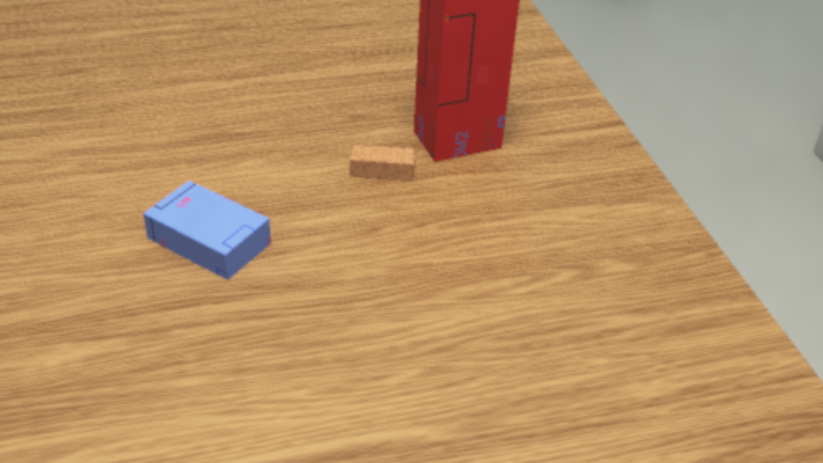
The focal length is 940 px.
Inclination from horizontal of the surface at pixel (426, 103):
90 deg
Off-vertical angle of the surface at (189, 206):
90 deg
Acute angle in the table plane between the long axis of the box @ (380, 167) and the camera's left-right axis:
4 deg
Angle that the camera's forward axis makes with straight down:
49 deg
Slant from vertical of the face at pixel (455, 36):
0 deg
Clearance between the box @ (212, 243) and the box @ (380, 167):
10.1 centimetres
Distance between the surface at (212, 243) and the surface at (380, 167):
16.4 centimetres
